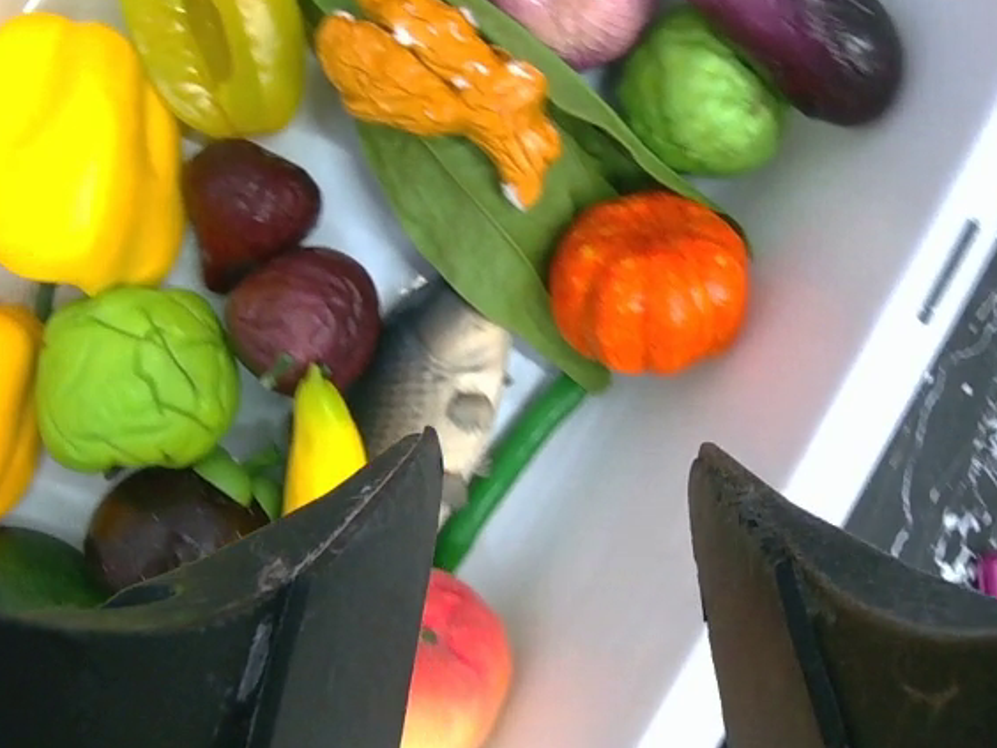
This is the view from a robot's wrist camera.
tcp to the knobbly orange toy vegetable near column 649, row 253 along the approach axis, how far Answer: 12.4 centimetres
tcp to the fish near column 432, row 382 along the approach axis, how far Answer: 10.4 centimetres
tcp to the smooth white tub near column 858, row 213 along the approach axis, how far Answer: 13.2 centimetres
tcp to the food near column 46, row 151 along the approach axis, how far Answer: 12.0 centimetres
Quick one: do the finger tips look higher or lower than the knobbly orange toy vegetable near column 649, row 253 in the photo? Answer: lower
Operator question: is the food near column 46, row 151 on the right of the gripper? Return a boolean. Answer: false
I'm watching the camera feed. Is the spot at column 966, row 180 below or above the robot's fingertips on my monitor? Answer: above
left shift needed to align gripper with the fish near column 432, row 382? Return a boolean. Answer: true
